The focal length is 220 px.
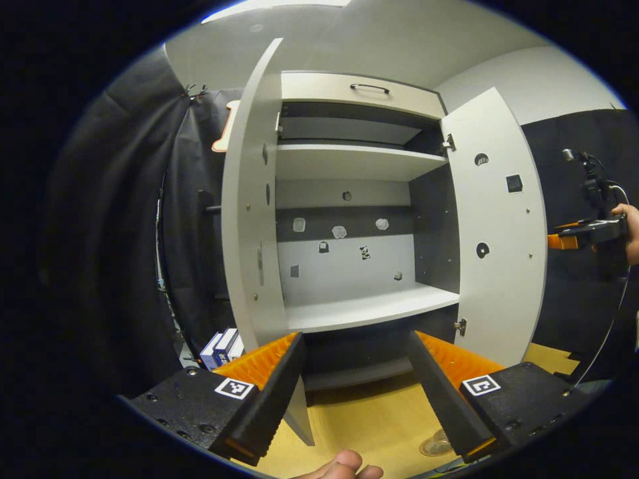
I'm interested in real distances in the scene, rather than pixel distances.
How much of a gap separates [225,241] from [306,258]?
519 mm

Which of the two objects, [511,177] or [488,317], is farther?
[488,317]

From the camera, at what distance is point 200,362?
60.6cm

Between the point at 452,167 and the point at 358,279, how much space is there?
48.4 centimetres

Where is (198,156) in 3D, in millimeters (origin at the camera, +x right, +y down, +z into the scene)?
(-482, -359, 669)

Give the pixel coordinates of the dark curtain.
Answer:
[120, 219]

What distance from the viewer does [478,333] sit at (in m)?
0.363

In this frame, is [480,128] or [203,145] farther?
[203,145]

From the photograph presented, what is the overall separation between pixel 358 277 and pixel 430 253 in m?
0.254

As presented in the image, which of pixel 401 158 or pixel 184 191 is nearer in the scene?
pixel 401 158

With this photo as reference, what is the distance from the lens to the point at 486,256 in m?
0.365

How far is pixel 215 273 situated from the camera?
2.275ft

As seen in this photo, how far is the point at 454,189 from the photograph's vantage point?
469mm

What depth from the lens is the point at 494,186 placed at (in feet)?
1.068

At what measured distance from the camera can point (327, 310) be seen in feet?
1.637

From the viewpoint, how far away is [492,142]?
0.299 meters

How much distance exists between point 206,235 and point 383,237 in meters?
0.624

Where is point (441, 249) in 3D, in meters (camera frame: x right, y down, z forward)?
(0.355, 0.034, 0.547)
